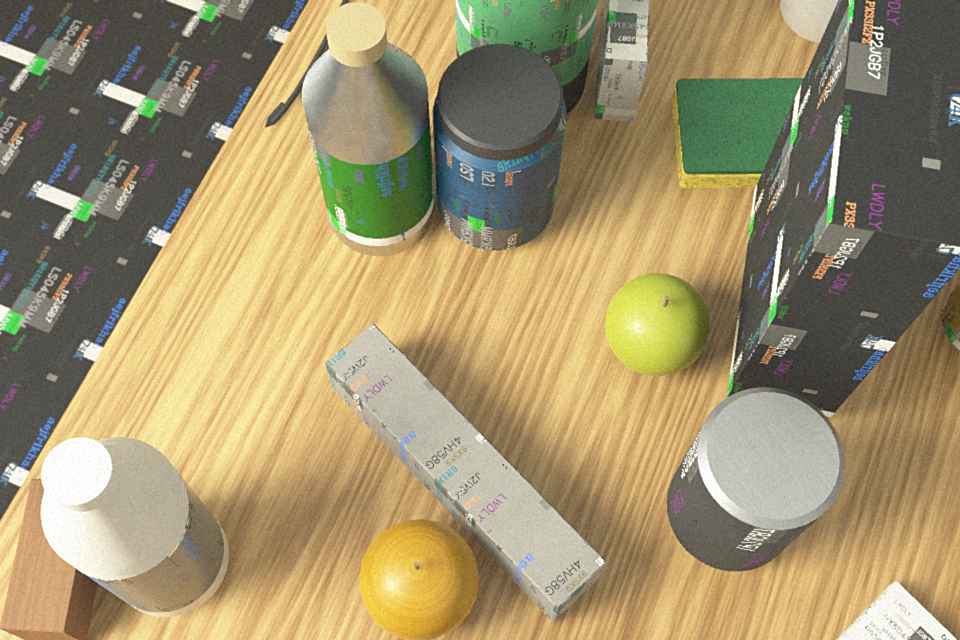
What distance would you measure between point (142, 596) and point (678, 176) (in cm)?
42.0

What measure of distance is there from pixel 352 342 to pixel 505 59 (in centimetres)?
18.3

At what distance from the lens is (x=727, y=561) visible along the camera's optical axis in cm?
65.6

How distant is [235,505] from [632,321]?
0.254 m

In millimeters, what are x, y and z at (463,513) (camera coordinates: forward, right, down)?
(658, -9, 107)

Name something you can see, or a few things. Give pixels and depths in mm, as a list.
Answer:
- box [465,472]: 657 mm
- can [754,479]: 589 mm

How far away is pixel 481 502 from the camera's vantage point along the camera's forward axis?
651mm

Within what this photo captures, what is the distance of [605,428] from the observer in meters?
0.714

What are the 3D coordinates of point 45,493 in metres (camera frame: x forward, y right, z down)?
(0.564, -0.206, 0.082)

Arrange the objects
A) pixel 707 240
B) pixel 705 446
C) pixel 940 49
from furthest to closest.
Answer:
pixel 707 240, pixel 705 446, pixel 940 49

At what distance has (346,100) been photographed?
62.2 cm

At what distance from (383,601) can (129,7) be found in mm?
1451

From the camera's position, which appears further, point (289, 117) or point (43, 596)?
point (289, 117)

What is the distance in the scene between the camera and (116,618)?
66.7 centimetres

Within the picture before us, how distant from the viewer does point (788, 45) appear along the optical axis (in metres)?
0.825

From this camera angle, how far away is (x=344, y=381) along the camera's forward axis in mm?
678

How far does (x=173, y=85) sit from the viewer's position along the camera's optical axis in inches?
70.05

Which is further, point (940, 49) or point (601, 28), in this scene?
point (601, 28)
